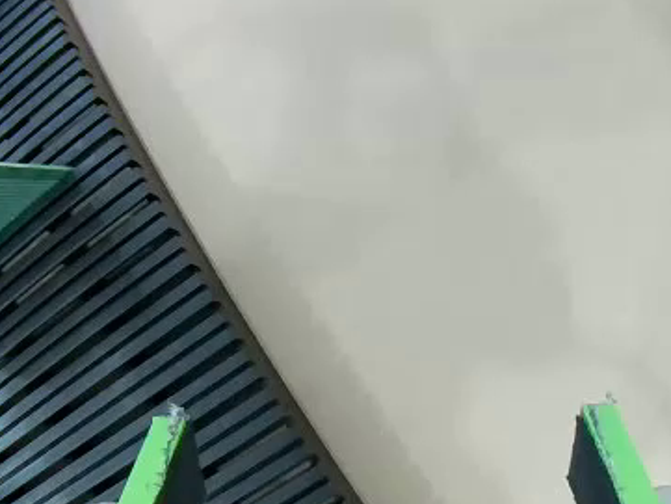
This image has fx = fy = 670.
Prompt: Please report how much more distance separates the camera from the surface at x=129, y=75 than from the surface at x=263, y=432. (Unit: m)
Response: Roughly 0.045 m.

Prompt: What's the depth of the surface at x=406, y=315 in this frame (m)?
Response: Roughly 0.241 m.

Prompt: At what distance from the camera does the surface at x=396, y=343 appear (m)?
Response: Roughly 0.240 m.

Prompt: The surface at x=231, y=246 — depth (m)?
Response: Roughly 0.255 m.

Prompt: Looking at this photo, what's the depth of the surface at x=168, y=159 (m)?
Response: Roughly 0.263 m.

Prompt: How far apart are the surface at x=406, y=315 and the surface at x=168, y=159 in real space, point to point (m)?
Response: Roughly 0.112 m.

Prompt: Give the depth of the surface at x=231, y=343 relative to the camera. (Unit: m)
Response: Roughly 0.232 m.

